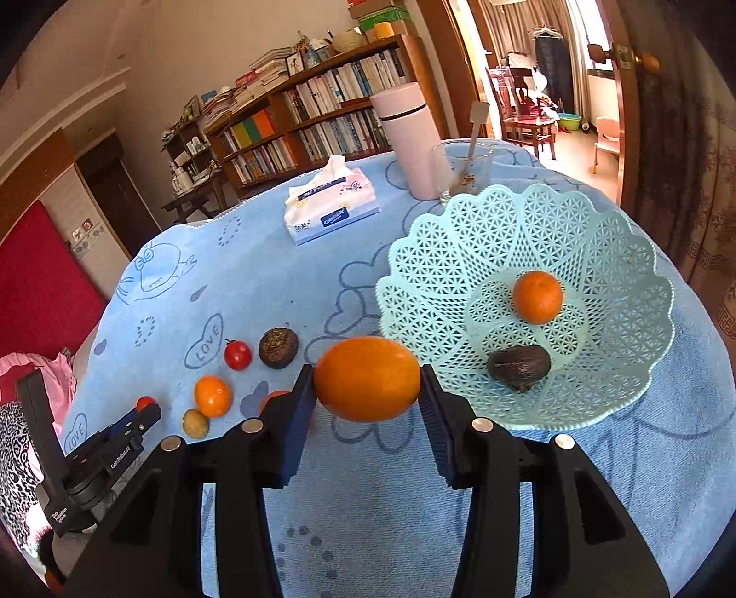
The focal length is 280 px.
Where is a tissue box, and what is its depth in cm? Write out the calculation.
Position in the image: (330, 206)
Opposite edges: (284, 214), (368, 178)
Apparent size = √((368 − 284)² + (214 − 178)²) = 91 px
True size ≈ 12.4 cm
Distance = focal length × true size ÷ apparent size = 280 × 12.4 ÷ 91 = 38.2 cm
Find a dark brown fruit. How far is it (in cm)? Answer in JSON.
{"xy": [519, 365], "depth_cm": 14.3}
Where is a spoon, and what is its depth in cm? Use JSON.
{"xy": [478, 115], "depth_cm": 28.1}
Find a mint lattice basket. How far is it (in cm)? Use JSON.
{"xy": [460, 240], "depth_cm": 23.9}
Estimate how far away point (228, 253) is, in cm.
44.4
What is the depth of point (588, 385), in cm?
12.8
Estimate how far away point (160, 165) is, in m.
2.785
